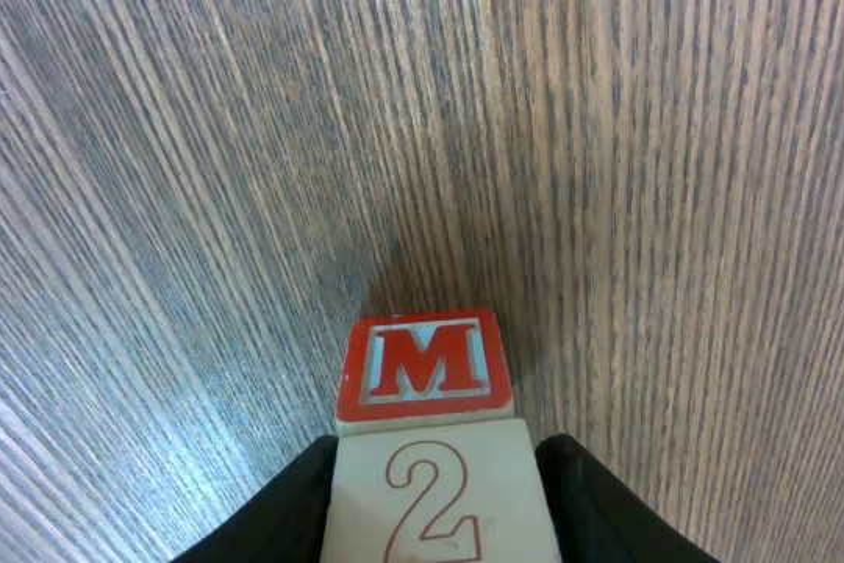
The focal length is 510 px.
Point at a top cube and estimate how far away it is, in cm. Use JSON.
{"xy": [425, 368], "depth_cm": 9.3}
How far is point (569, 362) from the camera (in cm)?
11.9
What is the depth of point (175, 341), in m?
0.110
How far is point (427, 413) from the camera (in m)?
0.084
